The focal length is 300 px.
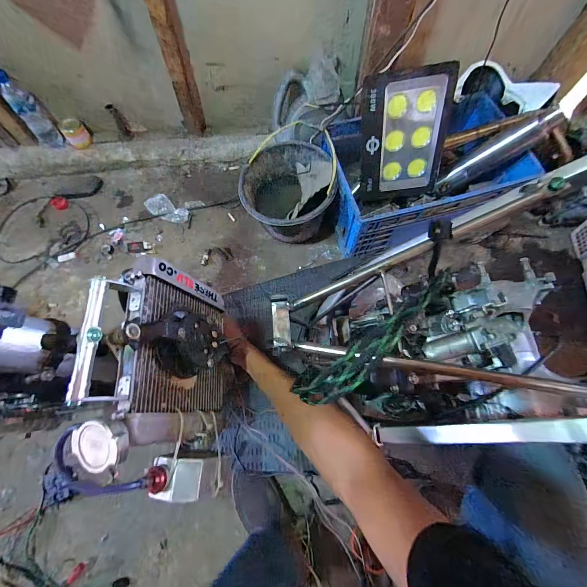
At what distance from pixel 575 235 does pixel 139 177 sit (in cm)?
152.2

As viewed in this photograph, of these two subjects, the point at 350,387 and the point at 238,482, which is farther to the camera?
the point at 238,482

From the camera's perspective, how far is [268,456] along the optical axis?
0.56m

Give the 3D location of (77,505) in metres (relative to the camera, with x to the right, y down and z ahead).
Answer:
(-0.536, 0.528, 0.731)

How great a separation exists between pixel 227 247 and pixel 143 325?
67.2cm

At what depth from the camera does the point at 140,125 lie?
105.2 cm

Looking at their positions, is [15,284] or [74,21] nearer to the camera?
[74,21]

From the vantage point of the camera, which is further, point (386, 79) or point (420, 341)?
point (386, 79)

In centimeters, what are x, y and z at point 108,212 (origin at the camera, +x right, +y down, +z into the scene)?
(-66.0, -28.8, 107.5)

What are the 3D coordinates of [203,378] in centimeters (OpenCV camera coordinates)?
(-13.7, 13.0, 45.2)

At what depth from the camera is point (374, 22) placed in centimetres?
75.7

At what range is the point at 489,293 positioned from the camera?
50.9 cm

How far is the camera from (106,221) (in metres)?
1.05

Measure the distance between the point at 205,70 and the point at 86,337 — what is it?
3.163ft

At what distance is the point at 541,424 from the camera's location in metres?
0.33

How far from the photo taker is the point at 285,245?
1.02 metres

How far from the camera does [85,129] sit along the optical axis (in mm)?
1027

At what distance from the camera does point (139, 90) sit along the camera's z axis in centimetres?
97.1

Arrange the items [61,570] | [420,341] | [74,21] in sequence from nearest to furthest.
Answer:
[420,341], [61,570], [74,21]

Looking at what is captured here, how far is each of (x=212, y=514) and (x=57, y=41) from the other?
1.33 metres

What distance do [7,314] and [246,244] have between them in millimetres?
790

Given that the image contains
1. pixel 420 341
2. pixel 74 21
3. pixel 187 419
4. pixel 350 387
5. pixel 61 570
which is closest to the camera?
pixel 350 387

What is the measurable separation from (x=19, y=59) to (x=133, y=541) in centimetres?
131.0
